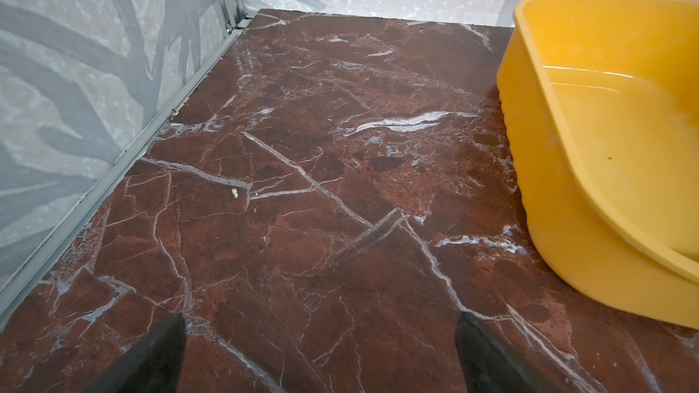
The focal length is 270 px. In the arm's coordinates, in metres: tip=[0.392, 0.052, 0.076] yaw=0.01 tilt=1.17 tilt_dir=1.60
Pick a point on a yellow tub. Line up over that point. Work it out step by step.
Yellow tub: pixel (590, 227)
Going straight down, the gripper lands at: (325, 364)
Gap right in the picture ≈ 0.127 m
Gap up in the picture ≈ 0.041 m
Picture right, in the arm's axes = (cos(yaw), sin(yaw)) = (cos(0.01), sin(0.01)) = (1.000, 0.010)
Picture up, in the arm's axes = (-sin(yaw), cos(yaw)) = (-0.010, 1.000)
Move = gap right × picture right + gap up × picture up = 0.127 × (1.000, 0.010) + 0.041 × (-0.010, 1.000) = (0.127, 0.042) m
Target = tip + move = (0.392, 0.052) + (0.127, 0.042) = (0.519, 0.094) m
Distance to move = √(0.127² + 0.042²) = 0.134 m
Already lined up (within 0.02 m)? 0.134 ≥ 0.02, so no
